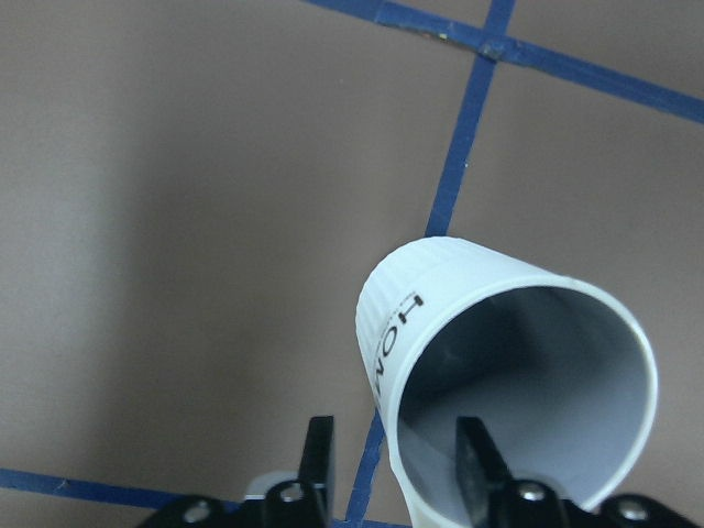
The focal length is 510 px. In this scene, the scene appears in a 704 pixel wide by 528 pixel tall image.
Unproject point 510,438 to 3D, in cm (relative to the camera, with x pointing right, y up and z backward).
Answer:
(6.1, -6.7, -19.9)

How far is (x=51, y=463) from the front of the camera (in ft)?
0.774

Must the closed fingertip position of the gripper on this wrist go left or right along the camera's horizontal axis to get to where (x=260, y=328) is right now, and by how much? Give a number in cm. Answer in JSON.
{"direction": "left", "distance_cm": 5.6}

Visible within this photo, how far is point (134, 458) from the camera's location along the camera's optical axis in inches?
9.44

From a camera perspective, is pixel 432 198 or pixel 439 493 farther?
pixel 432 198

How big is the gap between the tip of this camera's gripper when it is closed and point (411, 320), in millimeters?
42

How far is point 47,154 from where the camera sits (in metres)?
0.208

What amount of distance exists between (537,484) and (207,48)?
0.193 meters

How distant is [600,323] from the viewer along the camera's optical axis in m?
0.161

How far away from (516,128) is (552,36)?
0.134ft

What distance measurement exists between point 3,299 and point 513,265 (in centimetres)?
20.9

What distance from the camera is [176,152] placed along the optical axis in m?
0.213

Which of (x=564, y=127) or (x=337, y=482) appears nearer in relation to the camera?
(x=564, y=127)

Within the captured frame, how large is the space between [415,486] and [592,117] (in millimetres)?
179

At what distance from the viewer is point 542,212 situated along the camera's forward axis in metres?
0.237

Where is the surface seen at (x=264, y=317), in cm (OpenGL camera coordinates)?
(-4.1, -2.3, -23.3)

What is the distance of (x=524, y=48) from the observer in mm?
221

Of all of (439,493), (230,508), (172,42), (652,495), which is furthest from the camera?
(652,495)

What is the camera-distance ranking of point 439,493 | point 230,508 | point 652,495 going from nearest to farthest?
1. point 439,493
2. point 230,508
3. point 652,495

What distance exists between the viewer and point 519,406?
21.3cm

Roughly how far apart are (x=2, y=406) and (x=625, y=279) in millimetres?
296

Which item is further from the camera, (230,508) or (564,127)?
(230,508)

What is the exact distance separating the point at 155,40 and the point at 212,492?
0.206 m

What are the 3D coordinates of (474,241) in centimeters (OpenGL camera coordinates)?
(5.5, 1.1, -23.6)

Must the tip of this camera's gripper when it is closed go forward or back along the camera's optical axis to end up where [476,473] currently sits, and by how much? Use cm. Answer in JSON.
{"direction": "back", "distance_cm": 3.2}

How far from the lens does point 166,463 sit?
0.795 ft

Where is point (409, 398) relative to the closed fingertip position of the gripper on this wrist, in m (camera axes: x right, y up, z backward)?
(0.013, -0.004, -0.077)
